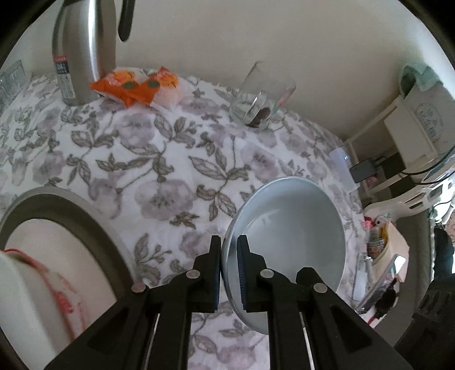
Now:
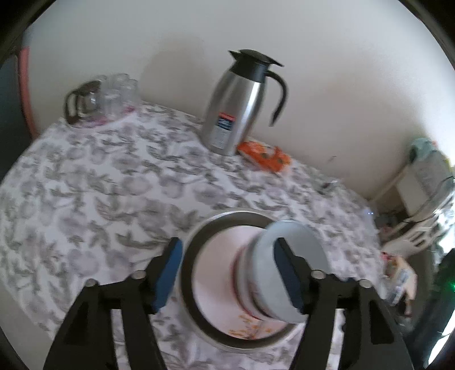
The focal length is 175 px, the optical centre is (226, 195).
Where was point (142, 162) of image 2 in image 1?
[7, 151]
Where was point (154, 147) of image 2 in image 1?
[19, 128]
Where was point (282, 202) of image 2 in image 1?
[148, 151]
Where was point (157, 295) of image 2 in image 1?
on the gripper
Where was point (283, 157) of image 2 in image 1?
[162, 77]
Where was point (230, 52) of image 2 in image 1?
out of view
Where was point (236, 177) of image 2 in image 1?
[81, 131]
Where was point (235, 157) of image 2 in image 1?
[95, 101]
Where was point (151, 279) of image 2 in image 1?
on the gripper
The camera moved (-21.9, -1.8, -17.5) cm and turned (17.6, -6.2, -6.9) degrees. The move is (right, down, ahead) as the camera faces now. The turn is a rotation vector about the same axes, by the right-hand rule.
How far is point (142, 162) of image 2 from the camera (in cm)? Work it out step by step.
Match in image 1: (7, 151)
Lens distortion: too large to triangulate
Depth ≈ 35.6 cm
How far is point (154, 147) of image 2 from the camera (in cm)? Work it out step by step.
Match in image 1: (19, 128)
Lens distortion: too large to triangulate
Depth ≈ 39.3 cm
